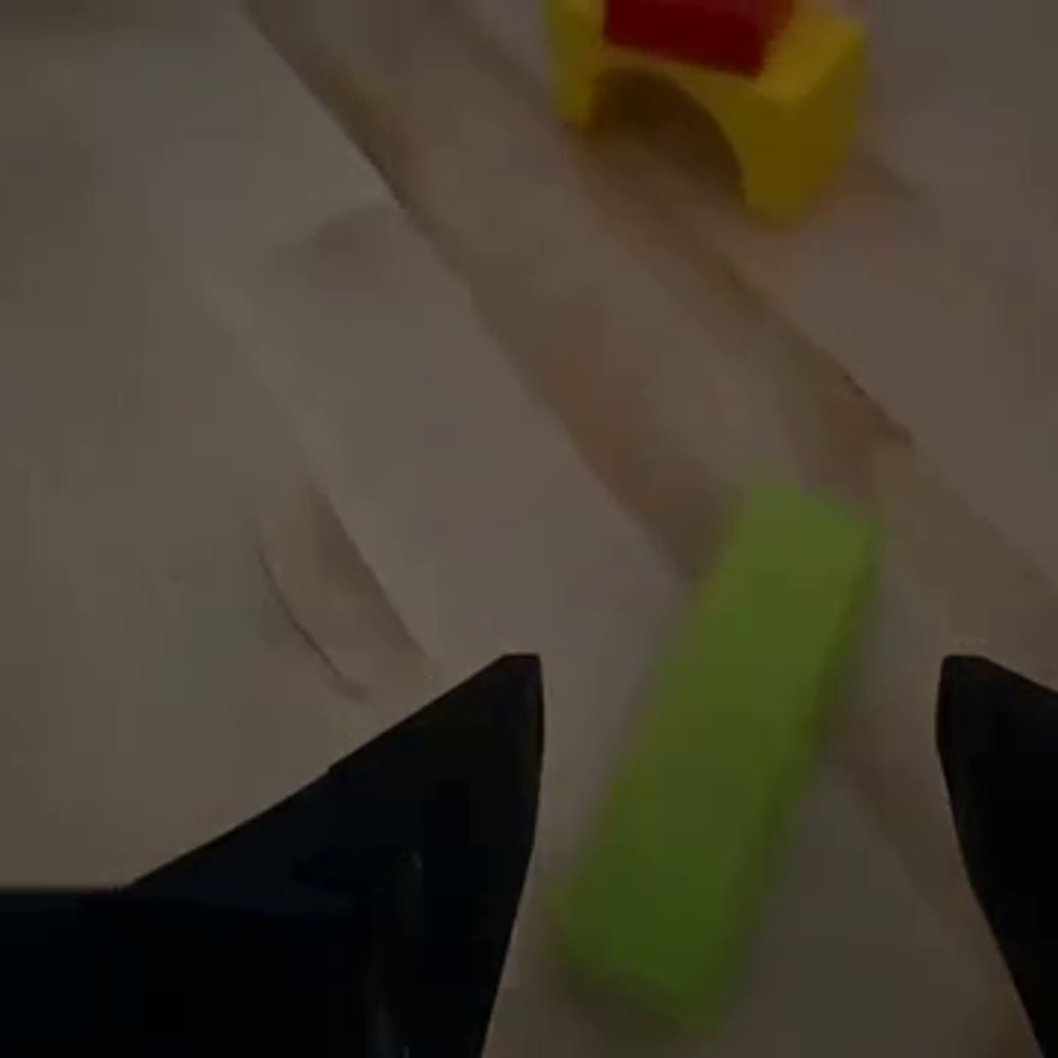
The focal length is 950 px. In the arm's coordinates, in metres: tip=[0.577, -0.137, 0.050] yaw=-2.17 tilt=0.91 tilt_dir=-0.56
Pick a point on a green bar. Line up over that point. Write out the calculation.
Green bar: pixel (730, 733)
Spot straight below the gripper: (751, 770)
Offset right in the image ~ -0.003 m
Offset up in the image ~ 0.006 m
Image right, in the arm's axes = (cos(yaw), sin(yaw)) = (cos(-2.17), sin(-2.17)) = (-0.564, -0.826)
Image up, in the arm's axes = (-sin(yaw), cos(yaw)) = (0.826, -0.564)
Move = offset right * image right + offset up * image up = -0.003 * (-0.564, -0.826) + 0.006 * (0.826, -0.564) = (0.007, -0.001) m
Goal = tip + move = (0.577, -0.137) + (0.007, -0.001) = (0.584, -0.138) m
Length of the move = sqrt(0.007**2 + (-0.001)**2) = 0.007 m
Lined up before the move (within 0.02 m)? 0.007 < 0.02, so yes
